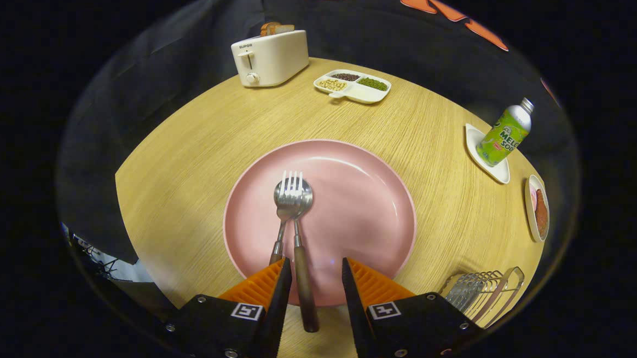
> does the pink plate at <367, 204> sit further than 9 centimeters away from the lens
Yes.
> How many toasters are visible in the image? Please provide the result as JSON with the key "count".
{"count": 1}
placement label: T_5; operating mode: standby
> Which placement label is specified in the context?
T_5
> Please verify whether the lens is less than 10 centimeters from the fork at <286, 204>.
No.
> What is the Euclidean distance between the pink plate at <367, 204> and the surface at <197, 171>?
Around 25.3 centimeters.
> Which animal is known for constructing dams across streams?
The beaver
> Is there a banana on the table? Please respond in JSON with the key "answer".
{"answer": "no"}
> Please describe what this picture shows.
A gripper with orange fingers is positioned over a wooden table set with cutlery on a pink plate, a white toaster, a divided dish of small food items, a green bottle and a wire rack.
